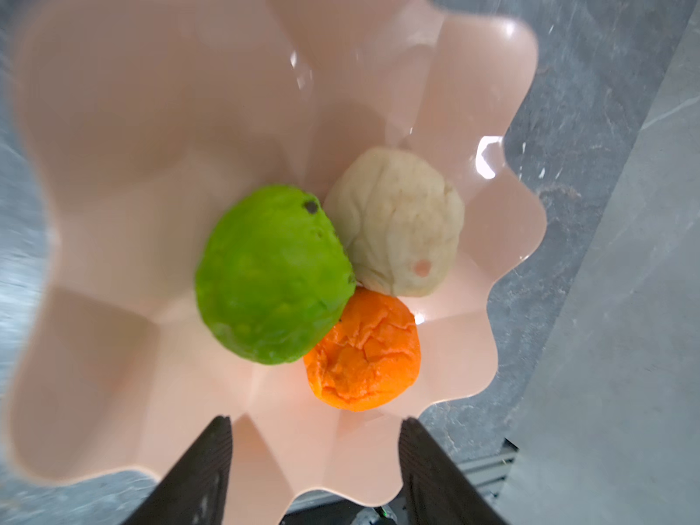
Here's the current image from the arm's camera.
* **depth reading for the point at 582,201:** 15.3 inches.
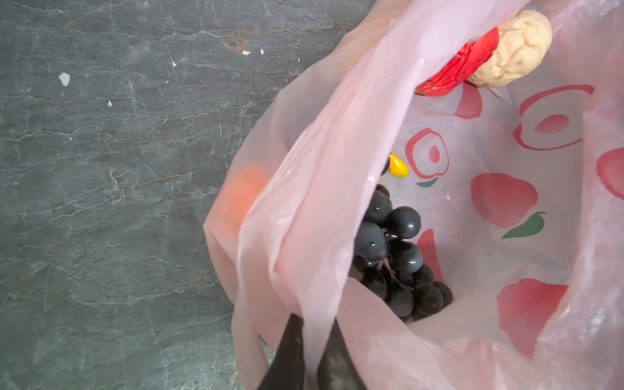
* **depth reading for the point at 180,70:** 7.0 inches.
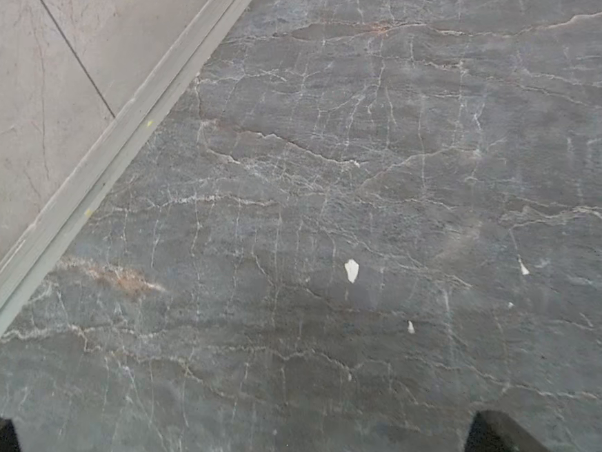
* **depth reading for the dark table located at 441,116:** 10.1 inches.
